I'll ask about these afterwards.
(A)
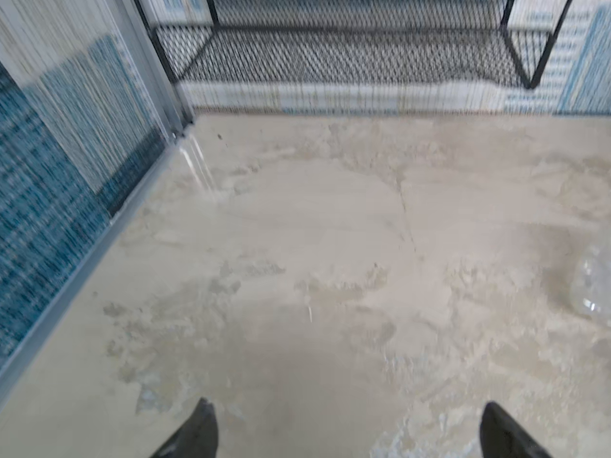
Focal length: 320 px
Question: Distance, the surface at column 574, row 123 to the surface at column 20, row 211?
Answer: Approx. 548 mm

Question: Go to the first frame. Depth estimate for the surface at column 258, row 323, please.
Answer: Approx. 232 mm

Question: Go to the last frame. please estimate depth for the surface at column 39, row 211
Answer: Approx. 321 mm

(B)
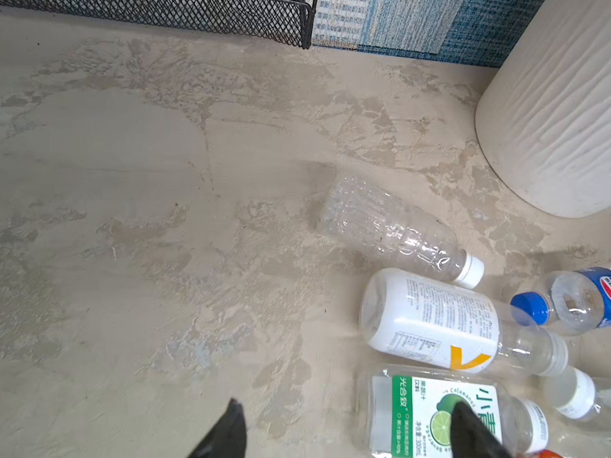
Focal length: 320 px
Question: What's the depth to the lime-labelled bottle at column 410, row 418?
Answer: Approx. 236 mm

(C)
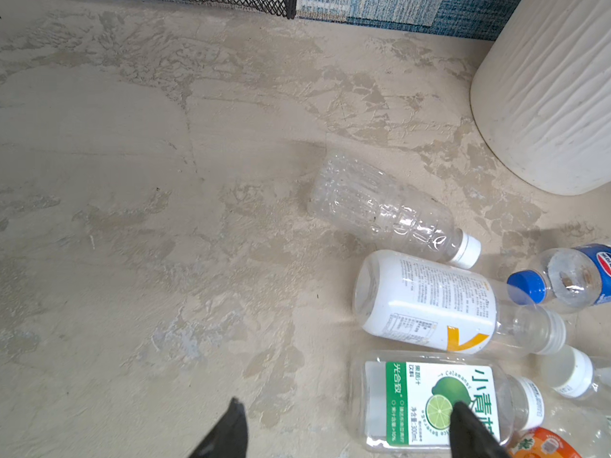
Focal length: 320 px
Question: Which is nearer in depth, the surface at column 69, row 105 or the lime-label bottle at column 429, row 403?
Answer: The lime-label bottle at column 429, row 403

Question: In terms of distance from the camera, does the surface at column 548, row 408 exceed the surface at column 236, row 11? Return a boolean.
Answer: False

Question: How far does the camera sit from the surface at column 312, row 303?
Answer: Approx. 288 mm

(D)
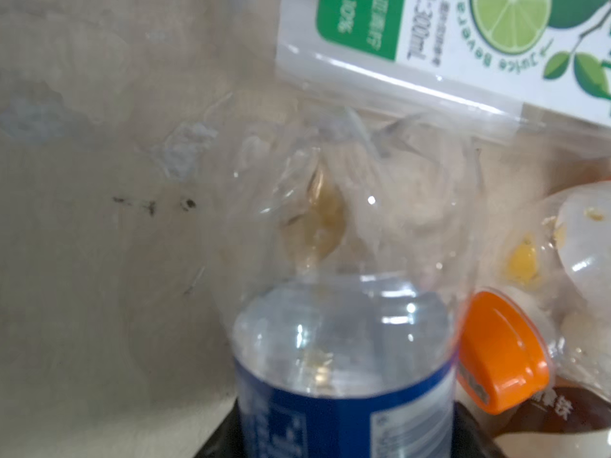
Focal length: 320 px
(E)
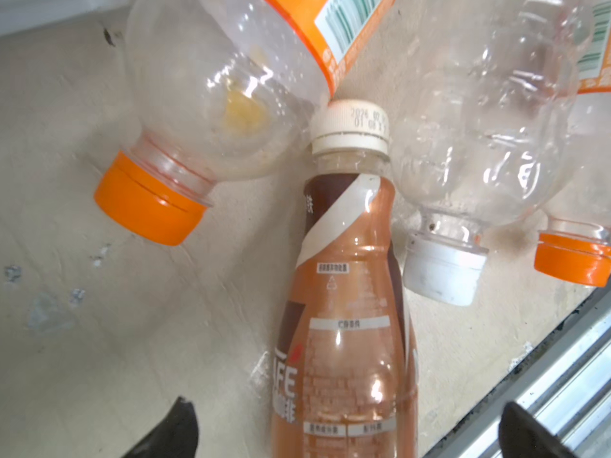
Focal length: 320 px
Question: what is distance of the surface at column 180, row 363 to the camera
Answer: Approx. 155 mm

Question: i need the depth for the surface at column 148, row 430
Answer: Approx. 157 mm

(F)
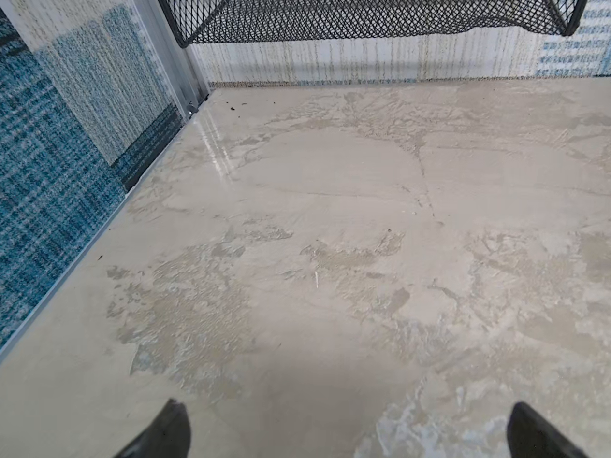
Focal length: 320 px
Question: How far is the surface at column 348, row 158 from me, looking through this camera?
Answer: Approx. 296 mm

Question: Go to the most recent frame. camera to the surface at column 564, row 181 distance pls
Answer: Approx. 226 mm

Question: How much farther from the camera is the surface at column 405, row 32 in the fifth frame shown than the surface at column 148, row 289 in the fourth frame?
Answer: 43 mm

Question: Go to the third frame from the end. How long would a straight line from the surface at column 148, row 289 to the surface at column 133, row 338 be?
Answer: Approx. 15 mm

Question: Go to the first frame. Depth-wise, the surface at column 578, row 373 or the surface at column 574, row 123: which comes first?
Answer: The surface at column 578, row 373

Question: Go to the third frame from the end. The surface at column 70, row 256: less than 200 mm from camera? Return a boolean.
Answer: True

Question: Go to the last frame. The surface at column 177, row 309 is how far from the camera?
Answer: Approx. 225 mm

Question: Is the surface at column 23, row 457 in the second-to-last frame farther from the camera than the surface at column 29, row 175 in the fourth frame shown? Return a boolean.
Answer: True

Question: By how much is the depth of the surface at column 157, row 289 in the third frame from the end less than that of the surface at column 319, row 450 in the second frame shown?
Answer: 151 mm

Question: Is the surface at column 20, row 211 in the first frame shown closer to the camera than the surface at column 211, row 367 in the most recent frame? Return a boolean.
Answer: False

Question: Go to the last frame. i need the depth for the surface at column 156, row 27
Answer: Approx. 388 mm

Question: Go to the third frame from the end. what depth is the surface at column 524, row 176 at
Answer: Approx. 118 mm

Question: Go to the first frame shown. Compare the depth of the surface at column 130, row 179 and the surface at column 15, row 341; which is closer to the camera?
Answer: The surface at column 15, row 341

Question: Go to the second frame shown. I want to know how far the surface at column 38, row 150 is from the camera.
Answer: Approx. 335 mm

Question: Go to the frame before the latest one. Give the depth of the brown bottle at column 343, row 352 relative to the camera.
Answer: Approx. 108 mm

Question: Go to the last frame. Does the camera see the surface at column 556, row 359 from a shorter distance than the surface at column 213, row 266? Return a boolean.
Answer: True

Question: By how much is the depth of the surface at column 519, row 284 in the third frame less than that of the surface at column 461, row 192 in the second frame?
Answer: 92 mm

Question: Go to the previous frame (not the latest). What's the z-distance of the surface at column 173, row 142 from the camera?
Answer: Approx. 100 mm

